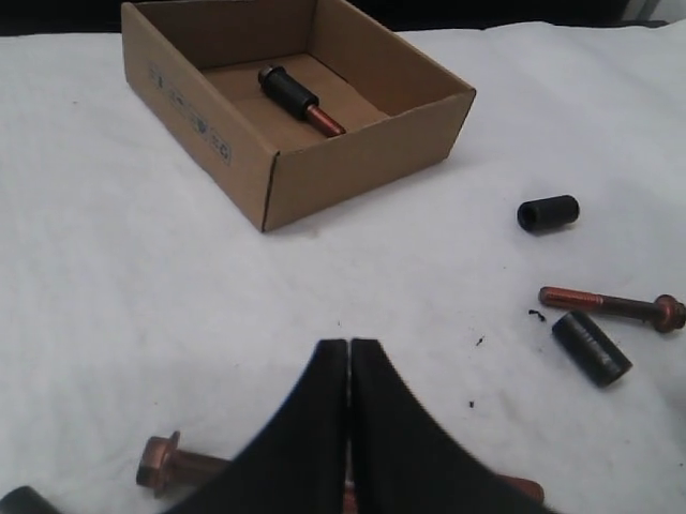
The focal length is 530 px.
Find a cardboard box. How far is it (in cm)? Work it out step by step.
Position in the image: (387, 138)
Edge pixels: (158, 115), (465, 115)
Span in the image = 465 − 158 = 307 px
Physical span ≈ 17.9 cm
Depth = focal length × physical span ÷ span in the image = 530 × 17.9 ÷ 307 = 30.9 cm
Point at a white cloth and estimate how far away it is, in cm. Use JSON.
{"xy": [155, 316], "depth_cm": 21.6}
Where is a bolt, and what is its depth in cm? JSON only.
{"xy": [666, 313], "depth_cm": 27.0}
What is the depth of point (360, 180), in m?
0.29
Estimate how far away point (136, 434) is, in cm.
18.2
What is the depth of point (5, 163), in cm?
25.6
